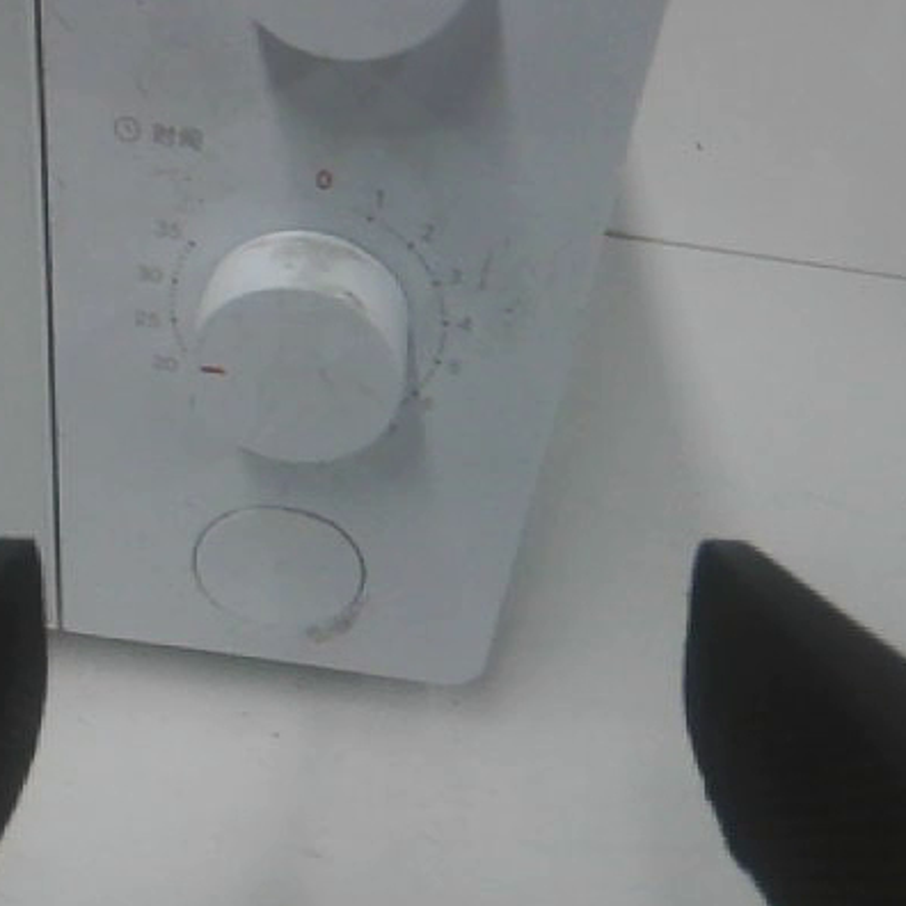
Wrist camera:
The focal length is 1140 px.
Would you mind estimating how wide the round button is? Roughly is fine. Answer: 36 mm
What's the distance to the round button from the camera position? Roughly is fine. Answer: 239 mm
